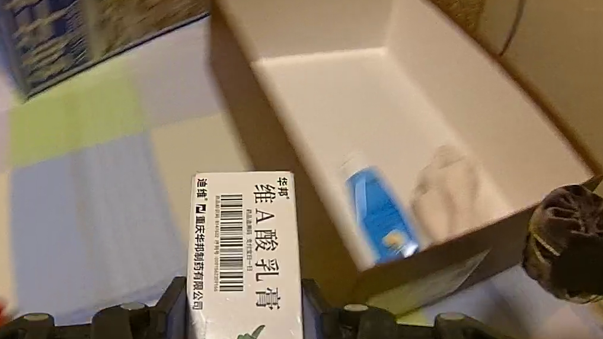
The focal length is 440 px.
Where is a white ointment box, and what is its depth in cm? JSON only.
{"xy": [245, 272], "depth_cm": 14.3}
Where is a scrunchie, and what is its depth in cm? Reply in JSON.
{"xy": [571, 232], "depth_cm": 16.6}
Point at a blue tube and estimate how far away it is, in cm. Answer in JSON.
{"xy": [378, 213], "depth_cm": 36.6}
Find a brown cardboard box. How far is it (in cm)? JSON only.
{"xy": [375, 89], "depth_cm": 50.3}
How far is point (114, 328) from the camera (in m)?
0.090
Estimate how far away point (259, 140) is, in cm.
35.5
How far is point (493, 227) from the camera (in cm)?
24.0
